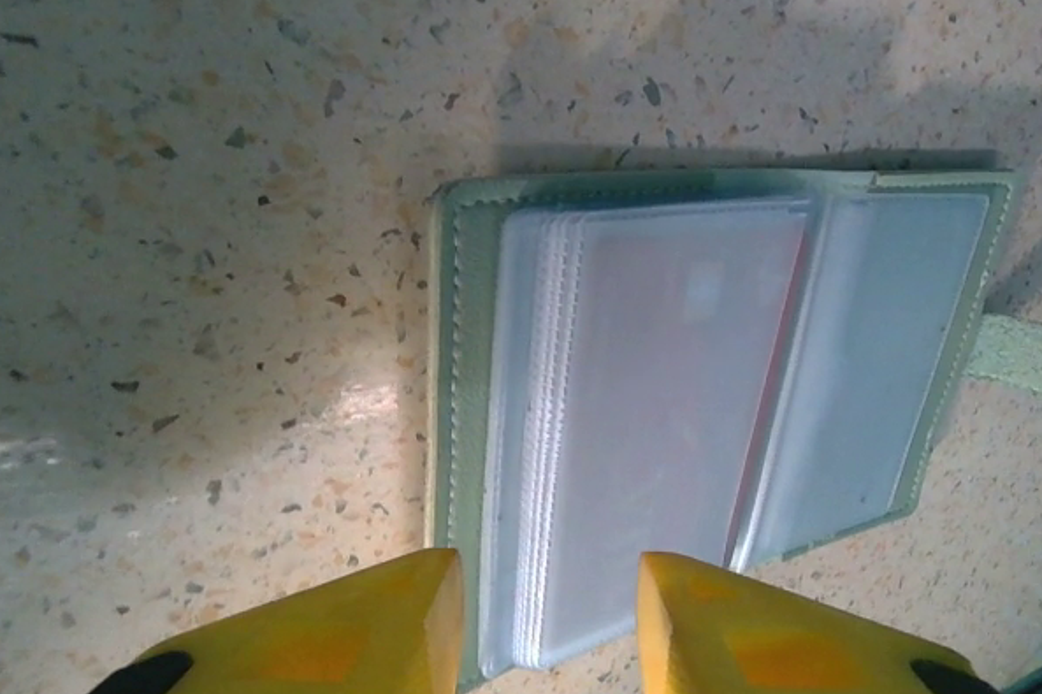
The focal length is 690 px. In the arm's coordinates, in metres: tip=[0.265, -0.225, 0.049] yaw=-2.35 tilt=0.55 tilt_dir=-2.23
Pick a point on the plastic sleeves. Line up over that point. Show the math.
Plastic sleeves: pixel (663, 410)
Going straight down, the gripper lands at: (458, 478)
Gap right in the picture ≈ 0.041 m
Gap up in the picture ≈ 0.003 m
Picture right, in the arm's axes = (cos(yaw), sin(yaw)) = (cos(-2.35), sin(-2.35)) = (-0.703, -0.711)
Picture up, in the arm's axes = (-sin(yaw), cos(yaw)) = (0.711, -0.703)
Move = gap right · picture right + gap up · picture up = 0.041 · (-0.703, -0.711) + 0.003 · (0.711, -0.703) = (-0.027, -0.031) m
Target = tip + move = (0.265, -0.225) + (-0.027, -0.031) = (0.238, -0.256) m
Length of the move = √((-0.027)² + (-0.031)²) = 0.041 m
Lined up before moving (within 0.02 m)? 0.041 ≥ 0.02, so no
